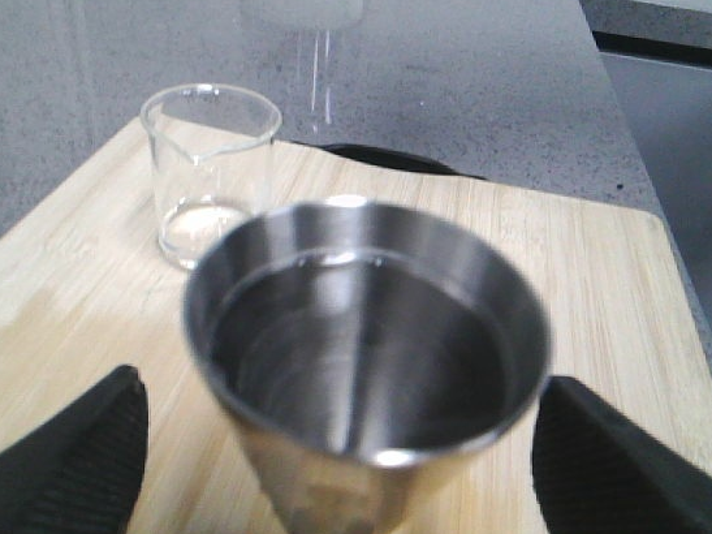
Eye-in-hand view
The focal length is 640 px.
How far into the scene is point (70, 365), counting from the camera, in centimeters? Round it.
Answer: 22
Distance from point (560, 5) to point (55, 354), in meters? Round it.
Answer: 0.62
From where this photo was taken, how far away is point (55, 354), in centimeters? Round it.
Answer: 22
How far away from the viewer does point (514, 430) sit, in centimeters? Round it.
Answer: 22
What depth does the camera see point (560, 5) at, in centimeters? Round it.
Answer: 66
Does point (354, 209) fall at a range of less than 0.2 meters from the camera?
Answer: yes
